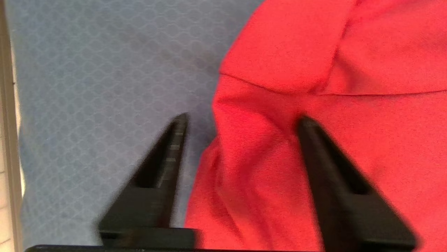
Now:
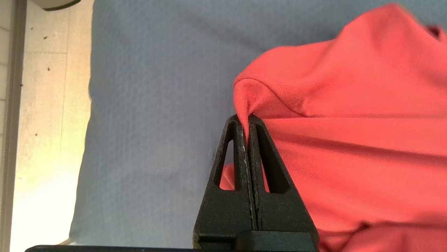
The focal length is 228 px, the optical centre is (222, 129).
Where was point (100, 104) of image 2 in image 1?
[24, 164]
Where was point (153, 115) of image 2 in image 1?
[90, 184]
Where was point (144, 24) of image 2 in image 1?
[65, 47]
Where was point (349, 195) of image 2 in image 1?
out of view
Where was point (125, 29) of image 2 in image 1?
[41, 55]
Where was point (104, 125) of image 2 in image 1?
[32, 193]
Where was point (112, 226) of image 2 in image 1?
out of view
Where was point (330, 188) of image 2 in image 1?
out of view
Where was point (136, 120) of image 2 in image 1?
[70, 190]
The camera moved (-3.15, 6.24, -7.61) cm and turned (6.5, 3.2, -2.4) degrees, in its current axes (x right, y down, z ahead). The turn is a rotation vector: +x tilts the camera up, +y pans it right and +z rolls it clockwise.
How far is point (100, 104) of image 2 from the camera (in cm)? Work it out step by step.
Match in image 1: (24, 164)
Lens distortion: small
Corrected for the turn = (24, 164) rotated by (-6.5, -3.2, 2.4) degrees = (-7, 184)
Shift in x = -7 − 100 = -107 px
Pixels from centre = -7 − 222 = -229 px
Depth = (focal length × move right − pixels from centre × move ahead) / shift = (228 × (-3.15) − (-229) × (-7.61)) / (-107) = (-718.2 − 1742.69) / (-107) = -2460.89 / (-107) = 23.0 cm
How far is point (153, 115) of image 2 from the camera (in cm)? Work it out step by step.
Match in image 1: (90, 184)
Lens distortion: small
Corrected for the turn = (90, 184) rotated by (-6.5, -3.2, 2.4) degrees = (65, 208)
Shift in y = 208 − 115 = 93 px
Pixels from centre = 208 − 129 = 79 px
Depth = (focal length × move down − pixels from centre × move ahead) / shift = (228 × 6.24 − 79 × (-7.61)) / 93 = (1422.72 − (-601.19)) / 93 = 2023.91 / 93 = 21.8 cm
